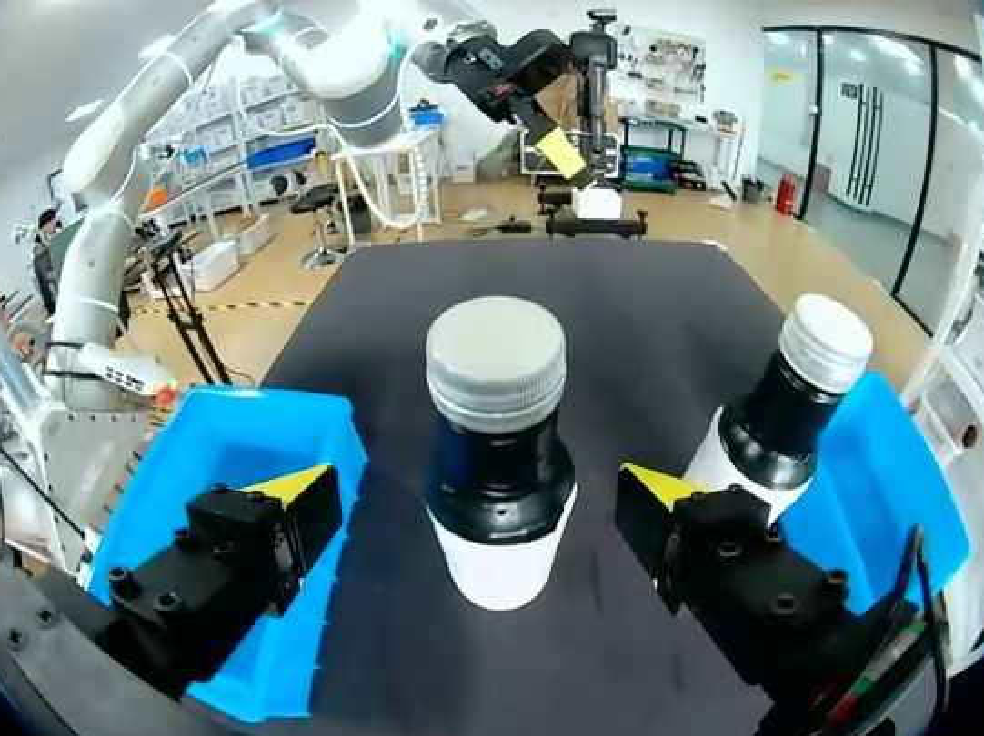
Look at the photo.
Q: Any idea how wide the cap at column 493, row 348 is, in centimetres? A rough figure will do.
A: 4 cm
